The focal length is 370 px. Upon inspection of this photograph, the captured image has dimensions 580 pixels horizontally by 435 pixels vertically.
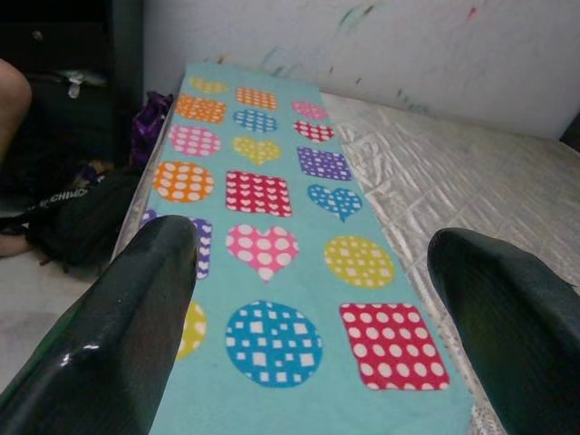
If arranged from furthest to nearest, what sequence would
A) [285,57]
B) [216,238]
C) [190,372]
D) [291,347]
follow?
[285,57]
[216,238]
[291,347]
[190,372]

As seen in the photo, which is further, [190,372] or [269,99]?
[269,99]

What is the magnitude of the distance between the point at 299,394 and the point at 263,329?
0.10 m

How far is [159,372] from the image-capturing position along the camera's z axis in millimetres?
75

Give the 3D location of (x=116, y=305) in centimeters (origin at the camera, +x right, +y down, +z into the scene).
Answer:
(-3.0, 1.5, 6.1)

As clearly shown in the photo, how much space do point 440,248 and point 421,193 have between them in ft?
2.96

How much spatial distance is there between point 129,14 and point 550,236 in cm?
126.9

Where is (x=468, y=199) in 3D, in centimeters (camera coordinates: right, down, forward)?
(47.0, -4.6, 98.5)

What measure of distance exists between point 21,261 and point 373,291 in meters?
0.92

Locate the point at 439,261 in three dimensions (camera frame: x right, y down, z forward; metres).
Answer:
(0.039, 0.012, 0.098)

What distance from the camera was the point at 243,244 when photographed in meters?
0.64

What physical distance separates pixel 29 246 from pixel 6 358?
30.8 centimetres

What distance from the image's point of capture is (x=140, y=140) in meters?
1.15

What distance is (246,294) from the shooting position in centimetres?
55.3

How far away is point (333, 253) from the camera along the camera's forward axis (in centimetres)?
67.8

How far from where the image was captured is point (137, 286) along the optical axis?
66mm

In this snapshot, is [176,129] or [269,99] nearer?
[176,129]

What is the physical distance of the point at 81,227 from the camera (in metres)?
0.85

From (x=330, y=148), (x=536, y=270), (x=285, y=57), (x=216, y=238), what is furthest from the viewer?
(x=285, y=57)

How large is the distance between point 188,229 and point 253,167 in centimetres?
76.4

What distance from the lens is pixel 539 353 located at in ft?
0.20

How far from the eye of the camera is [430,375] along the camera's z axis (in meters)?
0.51
